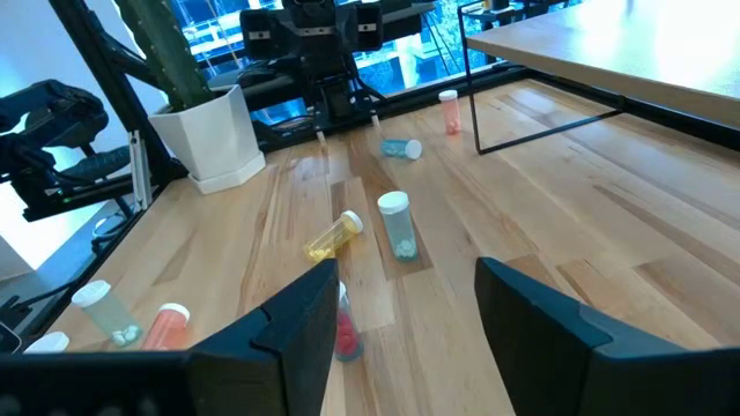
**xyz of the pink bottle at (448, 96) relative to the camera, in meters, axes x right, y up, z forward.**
[0.106, 0.170, 0.573]

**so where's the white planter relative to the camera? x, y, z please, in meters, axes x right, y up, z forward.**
[-0.256, 0.112, 0.555]

